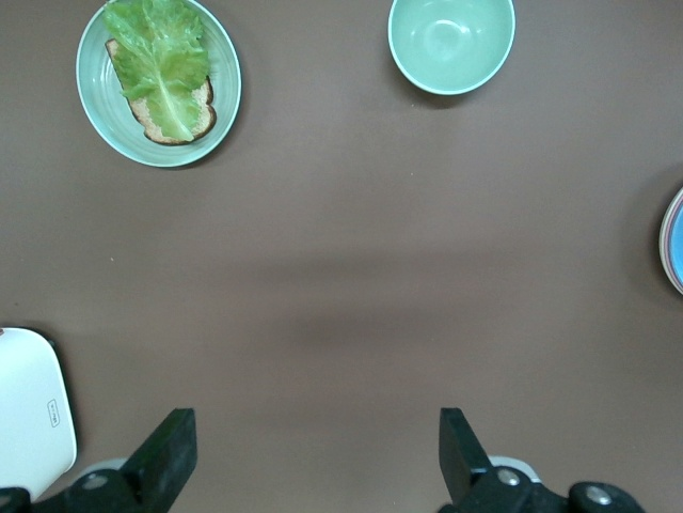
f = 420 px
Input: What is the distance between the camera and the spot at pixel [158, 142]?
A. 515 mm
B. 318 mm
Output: A.
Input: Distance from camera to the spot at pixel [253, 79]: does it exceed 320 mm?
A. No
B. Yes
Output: B.
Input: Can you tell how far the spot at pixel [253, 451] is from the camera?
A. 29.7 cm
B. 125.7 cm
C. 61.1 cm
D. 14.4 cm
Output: C.
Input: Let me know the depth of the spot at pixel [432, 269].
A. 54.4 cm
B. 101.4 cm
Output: A.
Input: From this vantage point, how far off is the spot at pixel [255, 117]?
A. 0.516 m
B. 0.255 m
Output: A.
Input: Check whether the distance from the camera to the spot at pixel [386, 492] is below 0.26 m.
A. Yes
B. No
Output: B.
